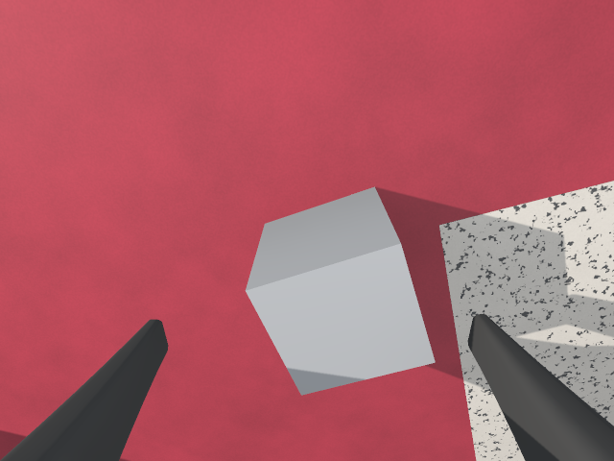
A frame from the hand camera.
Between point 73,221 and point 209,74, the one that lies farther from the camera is point 73,221.
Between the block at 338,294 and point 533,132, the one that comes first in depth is the block at 338,294.
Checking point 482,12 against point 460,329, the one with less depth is point 482,12.
